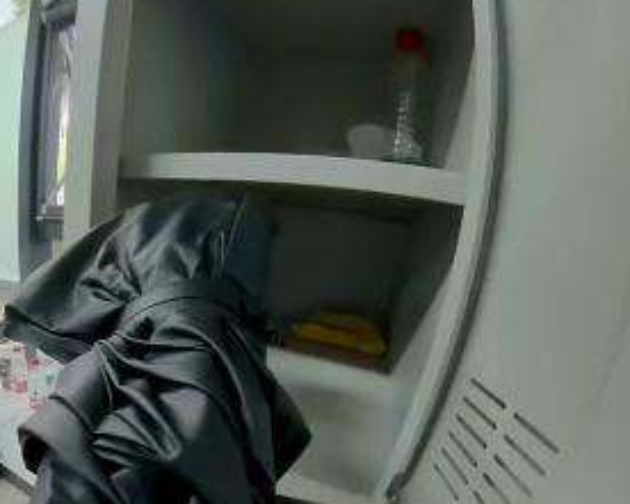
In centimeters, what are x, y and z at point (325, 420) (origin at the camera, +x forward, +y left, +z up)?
(29.8, -1.7, -14.9)

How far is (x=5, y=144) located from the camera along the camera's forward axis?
1.045 m

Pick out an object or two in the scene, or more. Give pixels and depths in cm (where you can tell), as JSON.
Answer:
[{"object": "shelf", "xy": [295, 174], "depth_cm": 25.7}, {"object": "folded black umbrella", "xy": [163, 393]}, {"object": "bottle", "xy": [412, 92], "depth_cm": 46.9}]

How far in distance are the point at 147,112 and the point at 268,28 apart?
26.5cm

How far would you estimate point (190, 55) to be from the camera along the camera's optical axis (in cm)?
35.3

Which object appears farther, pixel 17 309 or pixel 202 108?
pixel 202 108

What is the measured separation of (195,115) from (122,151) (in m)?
0.139

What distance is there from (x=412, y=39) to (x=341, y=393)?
449mm

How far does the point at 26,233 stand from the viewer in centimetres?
97.8

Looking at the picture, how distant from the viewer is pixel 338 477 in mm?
220

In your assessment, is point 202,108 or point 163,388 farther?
point 202,108

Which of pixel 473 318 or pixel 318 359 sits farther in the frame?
pixel 318 359

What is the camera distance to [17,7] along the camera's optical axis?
104.1 cm

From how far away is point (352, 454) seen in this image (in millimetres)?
252

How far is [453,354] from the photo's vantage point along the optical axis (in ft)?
0.633

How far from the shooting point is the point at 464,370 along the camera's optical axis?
19.1 centimetres

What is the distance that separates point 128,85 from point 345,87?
378mm

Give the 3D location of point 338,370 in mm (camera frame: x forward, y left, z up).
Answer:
(427, -35, -144)
